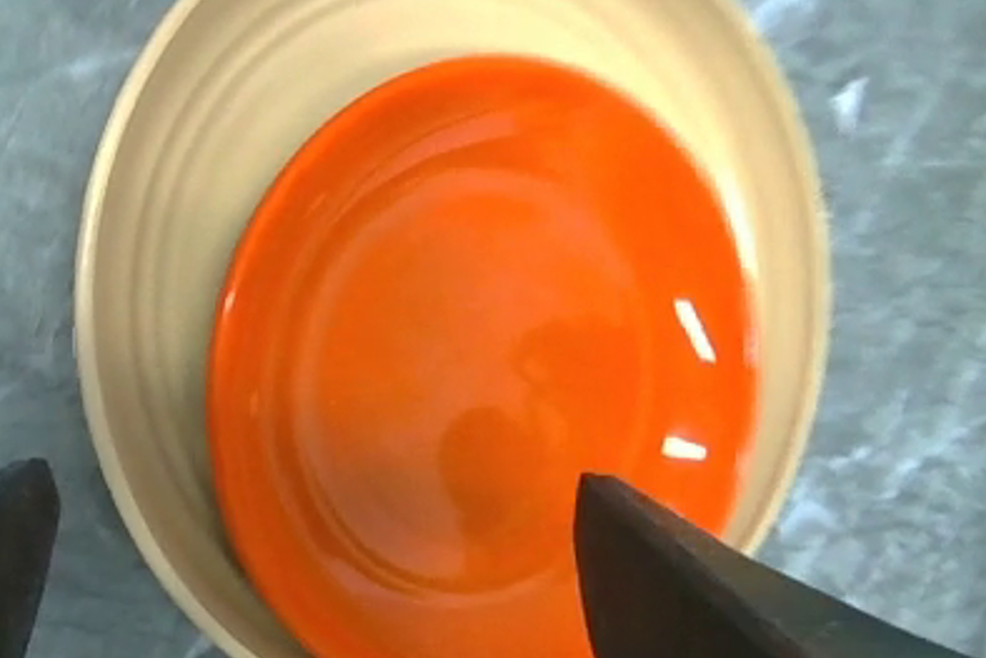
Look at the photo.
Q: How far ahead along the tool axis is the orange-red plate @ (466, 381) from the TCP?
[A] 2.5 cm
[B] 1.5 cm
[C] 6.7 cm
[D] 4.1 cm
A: [C]
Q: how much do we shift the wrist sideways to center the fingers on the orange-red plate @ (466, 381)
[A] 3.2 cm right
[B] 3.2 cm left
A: [A]
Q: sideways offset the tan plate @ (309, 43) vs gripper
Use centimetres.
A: 0.5 cm left
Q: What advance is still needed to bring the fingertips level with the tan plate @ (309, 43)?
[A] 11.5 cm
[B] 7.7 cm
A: [A]
